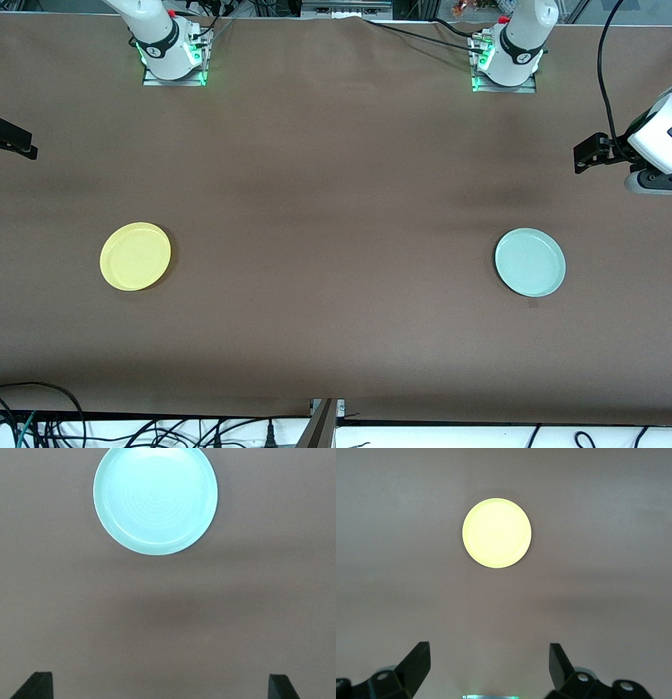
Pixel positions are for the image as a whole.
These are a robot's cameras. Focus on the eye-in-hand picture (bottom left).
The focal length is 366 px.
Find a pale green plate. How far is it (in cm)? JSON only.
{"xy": [155, 494], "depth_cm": 55.5}
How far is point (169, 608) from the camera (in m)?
0.591
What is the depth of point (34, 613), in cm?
60.0
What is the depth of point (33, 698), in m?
0.130
